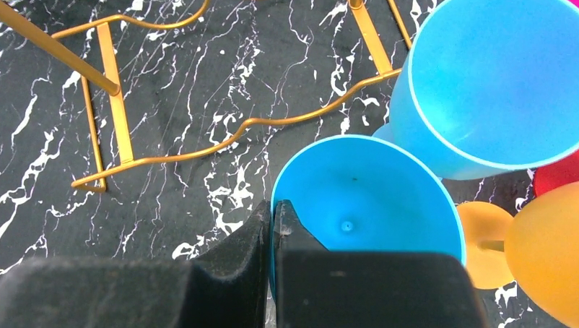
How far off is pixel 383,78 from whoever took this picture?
Approx. 10.2 inches
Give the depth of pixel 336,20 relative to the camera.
Approx. 12.9 inches
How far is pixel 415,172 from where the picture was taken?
Approx. 5.4 inches
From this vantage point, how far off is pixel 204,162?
Approx. 12.2 inches
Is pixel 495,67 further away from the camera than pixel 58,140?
No
